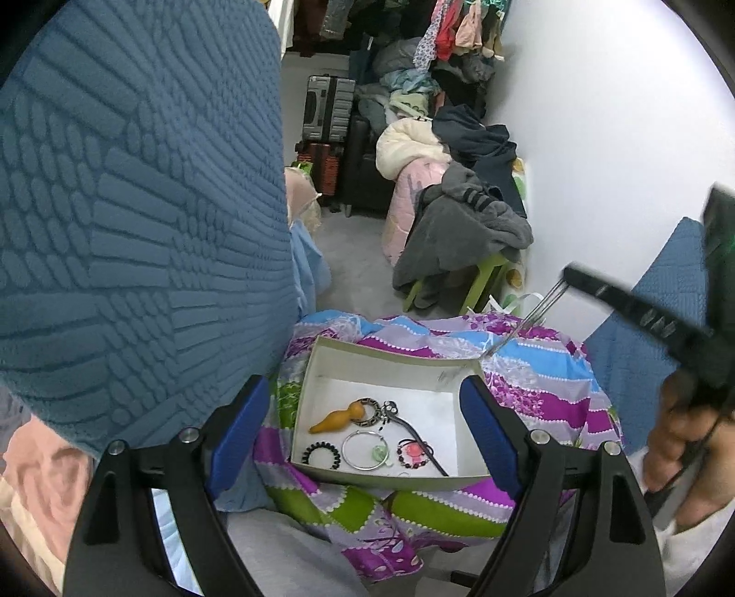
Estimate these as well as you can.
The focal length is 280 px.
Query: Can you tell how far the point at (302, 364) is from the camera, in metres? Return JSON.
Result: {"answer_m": 0.348}
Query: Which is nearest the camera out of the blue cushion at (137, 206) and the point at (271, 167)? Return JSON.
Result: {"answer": "blue cushion at (137, 206)"}
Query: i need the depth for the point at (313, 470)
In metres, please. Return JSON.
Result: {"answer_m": 0.256}
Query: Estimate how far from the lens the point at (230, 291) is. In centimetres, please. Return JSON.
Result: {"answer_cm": 21.3}
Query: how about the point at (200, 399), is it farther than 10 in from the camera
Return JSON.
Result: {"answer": false}
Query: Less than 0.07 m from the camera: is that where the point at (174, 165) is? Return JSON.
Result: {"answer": false}
